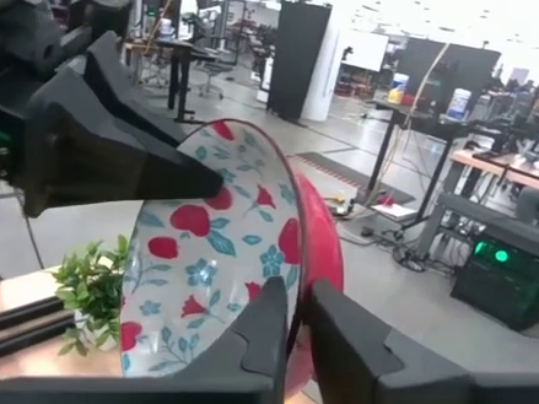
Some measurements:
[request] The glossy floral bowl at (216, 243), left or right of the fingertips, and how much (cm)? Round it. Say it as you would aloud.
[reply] left: three centimetres
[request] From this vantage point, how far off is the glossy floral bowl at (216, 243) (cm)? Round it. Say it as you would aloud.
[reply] seventeen centimetres
